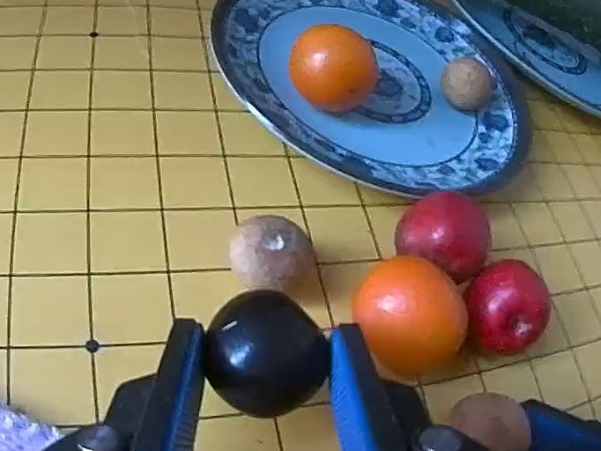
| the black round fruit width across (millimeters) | 28 |
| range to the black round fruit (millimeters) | 111 |
